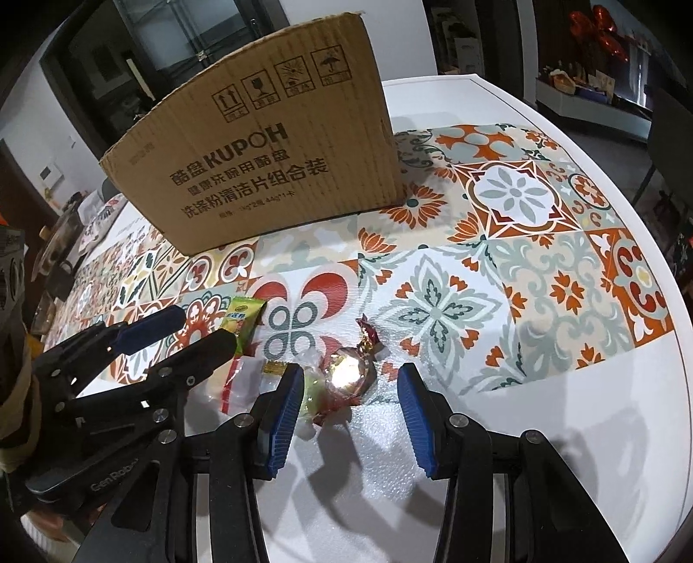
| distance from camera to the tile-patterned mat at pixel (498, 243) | 16cm |
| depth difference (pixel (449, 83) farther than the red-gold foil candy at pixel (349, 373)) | 22cm |
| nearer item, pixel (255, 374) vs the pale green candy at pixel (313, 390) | the pale green candy at pixel (313, 390) |
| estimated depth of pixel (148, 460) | 5cm |
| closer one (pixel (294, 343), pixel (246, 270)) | pixel (294, 343) |
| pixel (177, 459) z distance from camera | 6cm |
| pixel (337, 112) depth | 13cm |
